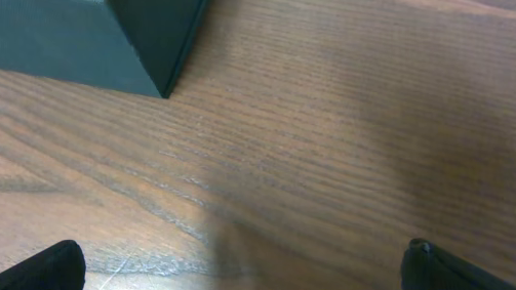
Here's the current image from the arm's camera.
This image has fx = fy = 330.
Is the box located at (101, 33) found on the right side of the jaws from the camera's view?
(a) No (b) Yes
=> (a)
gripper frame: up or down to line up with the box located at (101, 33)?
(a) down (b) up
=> (b)
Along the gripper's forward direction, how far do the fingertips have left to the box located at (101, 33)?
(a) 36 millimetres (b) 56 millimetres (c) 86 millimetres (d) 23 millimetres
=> (c)
